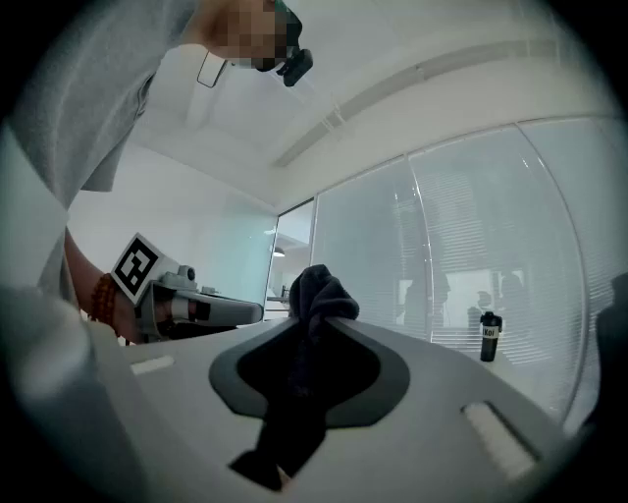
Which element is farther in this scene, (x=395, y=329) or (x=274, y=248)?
(x=274, y=248)

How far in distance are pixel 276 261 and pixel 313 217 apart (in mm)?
1108

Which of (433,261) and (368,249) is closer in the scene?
(433,261)

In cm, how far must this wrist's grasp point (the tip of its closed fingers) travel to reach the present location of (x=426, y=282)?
97.8

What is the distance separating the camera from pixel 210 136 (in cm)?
173.3

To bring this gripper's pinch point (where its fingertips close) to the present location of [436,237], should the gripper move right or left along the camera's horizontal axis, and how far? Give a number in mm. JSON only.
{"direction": "right", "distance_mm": 785}

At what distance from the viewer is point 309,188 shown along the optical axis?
1947 mm

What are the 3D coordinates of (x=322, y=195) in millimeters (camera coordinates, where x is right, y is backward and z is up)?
(95, -1779, 630)

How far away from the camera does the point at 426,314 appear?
71.4 cm

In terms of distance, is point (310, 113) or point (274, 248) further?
point (274, 248)

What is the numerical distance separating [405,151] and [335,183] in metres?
0.803

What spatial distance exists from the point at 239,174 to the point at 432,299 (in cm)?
278.2

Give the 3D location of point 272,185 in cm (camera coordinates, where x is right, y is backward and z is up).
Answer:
(-76.2, -250.1, 108.9)

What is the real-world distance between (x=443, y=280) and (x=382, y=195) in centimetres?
80.4

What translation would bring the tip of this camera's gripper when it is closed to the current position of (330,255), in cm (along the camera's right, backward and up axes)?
(15.7, -131.6, -4.5)

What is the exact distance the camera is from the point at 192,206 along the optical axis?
1.595 m

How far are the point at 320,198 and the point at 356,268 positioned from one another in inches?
39.93

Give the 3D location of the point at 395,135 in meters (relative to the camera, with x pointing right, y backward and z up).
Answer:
(0.802, -1.152, 1.093)

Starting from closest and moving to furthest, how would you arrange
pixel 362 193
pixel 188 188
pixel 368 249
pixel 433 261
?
1. pixel 433 261
2. pixel 368 249
3. pixel 362 193
4. pixel 188 188

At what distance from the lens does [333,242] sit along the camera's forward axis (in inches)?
56.76

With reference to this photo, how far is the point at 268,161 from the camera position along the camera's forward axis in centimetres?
232.9

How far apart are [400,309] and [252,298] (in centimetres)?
184.7

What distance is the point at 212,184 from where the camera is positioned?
71.82 inches

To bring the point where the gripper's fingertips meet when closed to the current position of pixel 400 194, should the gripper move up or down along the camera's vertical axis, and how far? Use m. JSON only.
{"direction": "up", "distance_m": 0.464}

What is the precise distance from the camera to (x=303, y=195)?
2.009m

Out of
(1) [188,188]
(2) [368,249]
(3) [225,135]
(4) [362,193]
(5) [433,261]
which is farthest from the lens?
(3) [225,135]

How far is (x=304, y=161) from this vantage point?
2.211m
